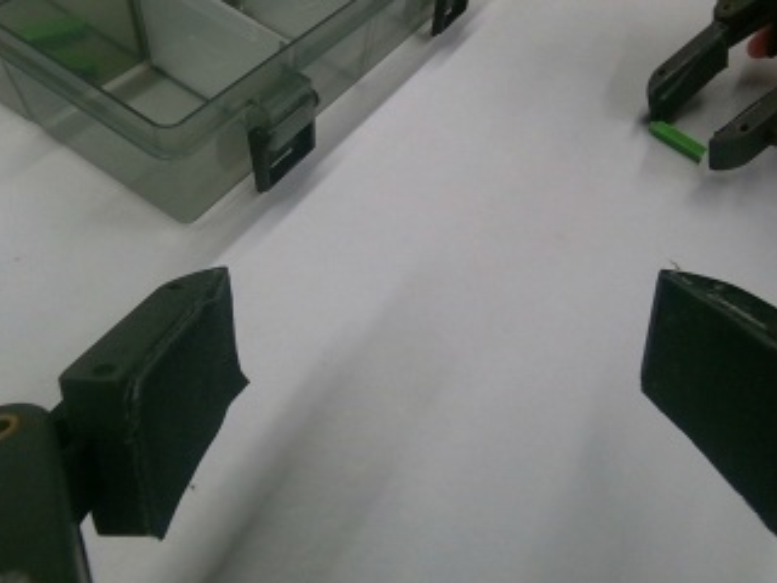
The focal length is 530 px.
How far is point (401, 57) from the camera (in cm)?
22.4
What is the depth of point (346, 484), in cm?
13.3
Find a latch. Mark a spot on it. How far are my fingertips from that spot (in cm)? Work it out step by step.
Where the fingertips would meet: at (433, 321), depth ≈ 11.2 cm
Latch: at (280, 117), depth ≈ 15.0 cm
Forward = object depth - fingertip depth = 15.0 - 11.2 = 3.8 cm
Right of the fingertips ≈ -4.0 cm
Down from the fingertips ≈ -5.6 cm
Total distance = √(forward² + right² + down²) = √(3.8² + (-4.0)² + (-5.6)²) = 7.9 cm
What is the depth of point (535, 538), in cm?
13.6
